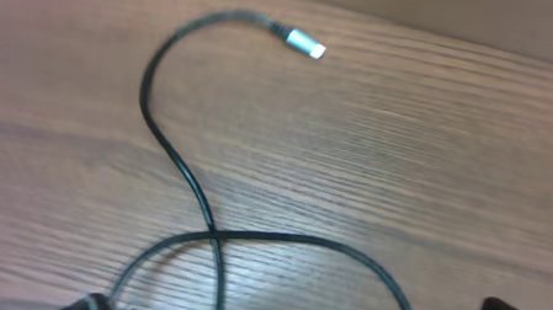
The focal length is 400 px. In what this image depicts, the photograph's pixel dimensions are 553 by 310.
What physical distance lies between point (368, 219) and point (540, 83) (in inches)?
7.27

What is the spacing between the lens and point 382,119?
290 millimetres

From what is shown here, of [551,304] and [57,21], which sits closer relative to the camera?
[551,304]

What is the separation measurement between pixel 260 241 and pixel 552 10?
261 millimetres

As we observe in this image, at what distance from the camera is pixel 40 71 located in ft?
0.969

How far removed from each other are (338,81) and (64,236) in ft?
0.695

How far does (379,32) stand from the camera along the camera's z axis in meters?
0.318

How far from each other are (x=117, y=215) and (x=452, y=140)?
0.775 feet

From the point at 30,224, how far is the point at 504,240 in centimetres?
30.8

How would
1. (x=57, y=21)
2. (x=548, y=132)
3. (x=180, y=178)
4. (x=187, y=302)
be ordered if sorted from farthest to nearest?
(x=57, y=21)
(x=548, y=132)
(x=180, y=178)
(x=187, y=302)

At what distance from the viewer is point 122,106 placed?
0.942ft

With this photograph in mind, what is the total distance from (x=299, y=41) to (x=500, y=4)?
148mm

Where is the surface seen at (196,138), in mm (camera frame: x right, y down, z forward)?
(-54, -11, 280)

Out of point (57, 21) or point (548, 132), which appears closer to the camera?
point (548, 132)

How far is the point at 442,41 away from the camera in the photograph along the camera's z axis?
31.7cm

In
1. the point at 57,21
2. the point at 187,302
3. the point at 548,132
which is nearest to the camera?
the point at 187,302

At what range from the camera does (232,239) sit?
25.5cm

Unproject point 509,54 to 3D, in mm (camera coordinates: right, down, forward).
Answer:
(190, -82, 315)

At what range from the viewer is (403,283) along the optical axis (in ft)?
0.812

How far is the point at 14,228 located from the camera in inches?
10.03

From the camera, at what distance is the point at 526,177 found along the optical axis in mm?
276

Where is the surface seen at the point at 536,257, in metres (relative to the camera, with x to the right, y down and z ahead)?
(0.176, 0.070, 0.255)

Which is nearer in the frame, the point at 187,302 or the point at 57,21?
the point at 187,302
